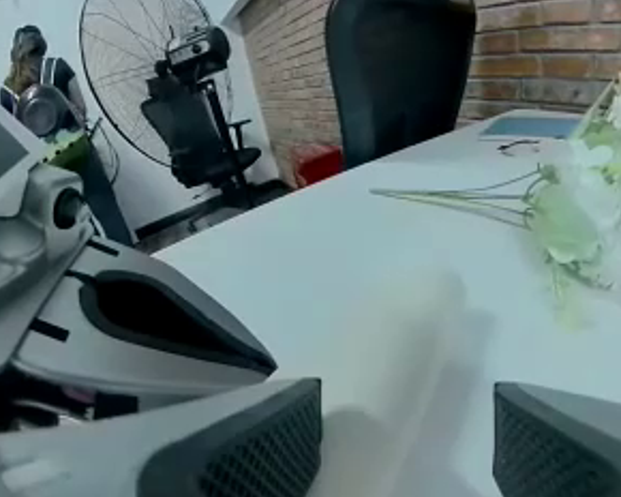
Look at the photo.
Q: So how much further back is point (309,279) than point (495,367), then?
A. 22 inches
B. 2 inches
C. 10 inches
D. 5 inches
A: D. 5 inches
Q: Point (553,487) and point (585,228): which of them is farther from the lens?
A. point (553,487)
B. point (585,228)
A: B. point (585,228)
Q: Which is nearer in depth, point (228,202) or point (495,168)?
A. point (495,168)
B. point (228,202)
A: A. point (495,168)
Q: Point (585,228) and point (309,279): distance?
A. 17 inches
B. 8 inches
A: B. 8 inches
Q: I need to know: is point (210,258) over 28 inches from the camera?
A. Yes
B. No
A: B. No
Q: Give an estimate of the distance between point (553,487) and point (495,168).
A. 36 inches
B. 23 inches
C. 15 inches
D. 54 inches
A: C. 15 inches
